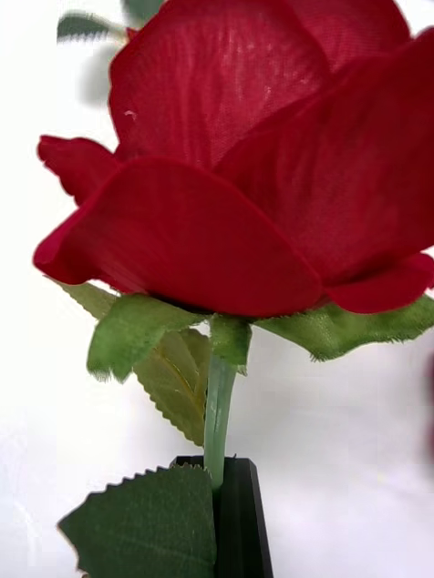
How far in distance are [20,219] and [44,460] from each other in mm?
121

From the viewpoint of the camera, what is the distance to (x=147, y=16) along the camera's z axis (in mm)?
212

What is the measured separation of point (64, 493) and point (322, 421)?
12.7 centimetres

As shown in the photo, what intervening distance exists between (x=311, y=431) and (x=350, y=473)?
0.027 metres

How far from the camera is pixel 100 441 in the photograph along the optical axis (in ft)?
0.550

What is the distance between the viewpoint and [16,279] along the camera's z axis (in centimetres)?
18.0

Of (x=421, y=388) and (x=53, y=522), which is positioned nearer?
(x=53, y=522)

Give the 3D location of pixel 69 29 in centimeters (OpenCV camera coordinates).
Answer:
(-7.4, -13.1, 17.8)

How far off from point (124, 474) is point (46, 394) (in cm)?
5.3

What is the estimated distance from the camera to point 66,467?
164 millimetres

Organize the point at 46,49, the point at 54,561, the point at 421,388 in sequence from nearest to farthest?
the point at 54,561 → the point at 421,388 → the point at 46,49

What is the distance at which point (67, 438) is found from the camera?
167 mm

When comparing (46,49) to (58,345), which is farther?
(46,49)

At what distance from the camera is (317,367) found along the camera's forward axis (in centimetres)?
18.3

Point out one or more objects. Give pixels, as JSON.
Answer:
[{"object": "bud", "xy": [254, 163]}]

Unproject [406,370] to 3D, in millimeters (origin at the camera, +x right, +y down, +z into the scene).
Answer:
(99, 43, 186)

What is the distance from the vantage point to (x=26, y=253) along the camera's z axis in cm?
18.4

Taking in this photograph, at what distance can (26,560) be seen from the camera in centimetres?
15.5
